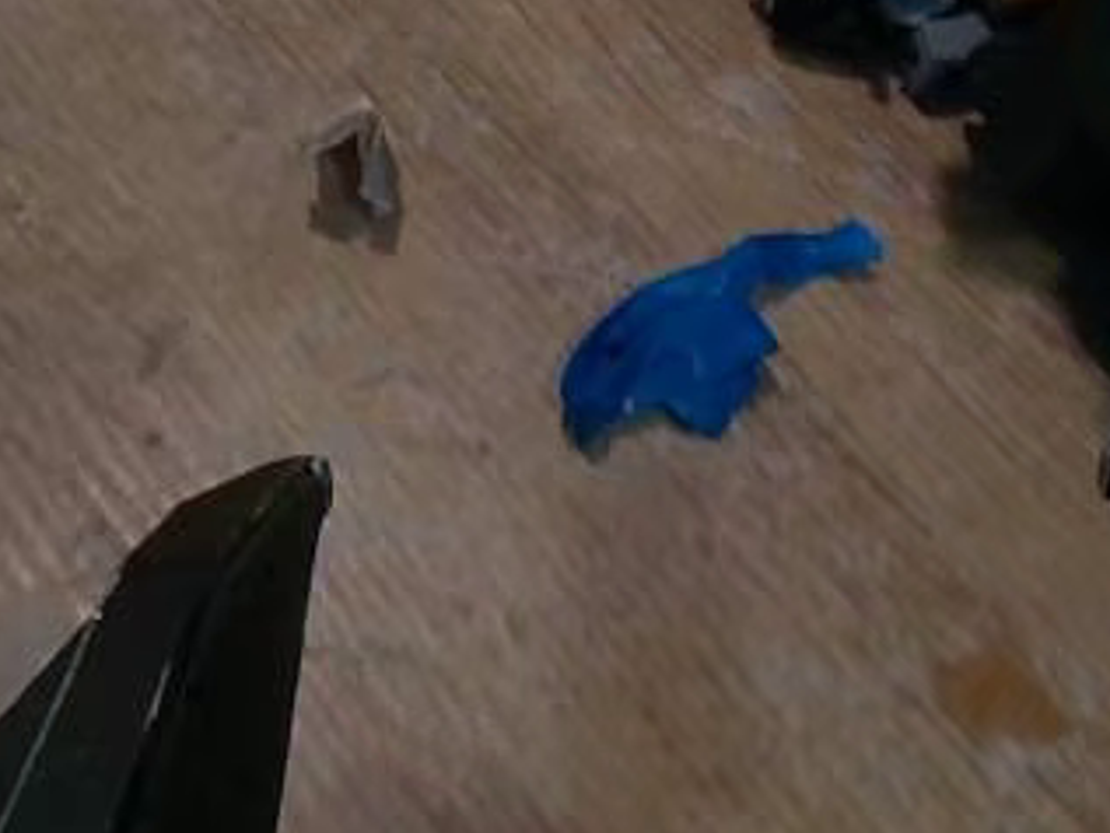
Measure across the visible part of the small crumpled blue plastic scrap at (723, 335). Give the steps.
Physical span ≈ 2.1 cm
Edge pixels: (662, 275), (766, 378)
Span in pixels = sqrt((766 - 662)^2 + (378 - 275)^2) = 146 px
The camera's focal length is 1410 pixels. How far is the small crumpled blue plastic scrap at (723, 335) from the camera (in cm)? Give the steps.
Distance from the camera = focal length * physical span / span in pixels = 1410 * 2.1 / 146 = 20.3 cm
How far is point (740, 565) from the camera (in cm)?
18.4
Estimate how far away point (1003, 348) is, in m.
0.213
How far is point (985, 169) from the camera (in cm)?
23.4
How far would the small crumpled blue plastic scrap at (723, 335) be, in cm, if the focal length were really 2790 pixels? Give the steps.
Distance from the camera = focal length * physical span / span in pixels = 2790 * 2.1 / 146 = 40.1 cm
